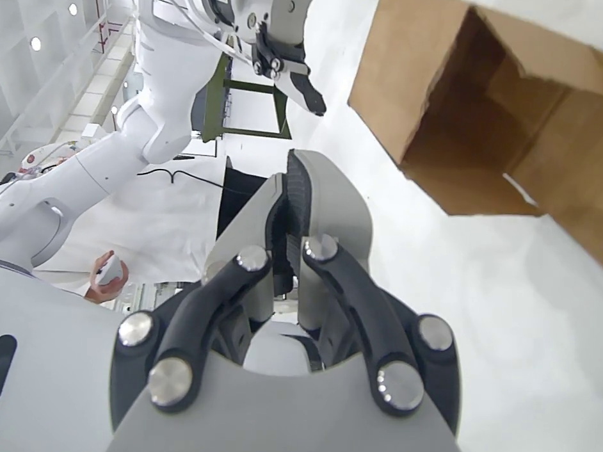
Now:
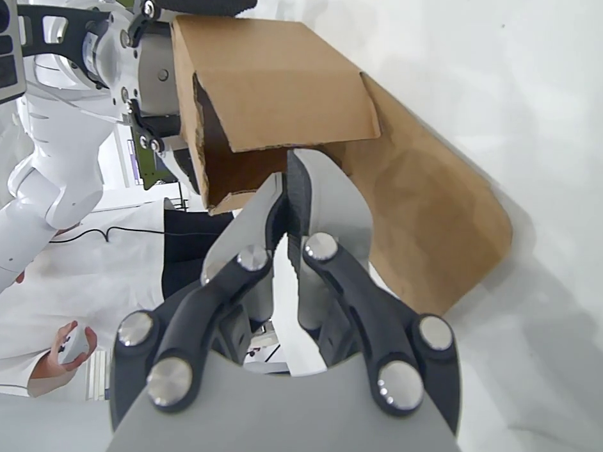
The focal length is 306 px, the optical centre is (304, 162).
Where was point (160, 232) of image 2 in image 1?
[220, 185]
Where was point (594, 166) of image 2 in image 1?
out of view
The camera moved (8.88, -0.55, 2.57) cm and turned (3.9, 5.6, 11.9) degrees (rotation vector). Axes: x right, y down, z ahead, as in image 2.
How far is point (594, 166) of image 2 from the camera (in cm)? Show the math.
Same point in image 1: out of view, so can't triangulate
Depth ≈ 6.8 cm
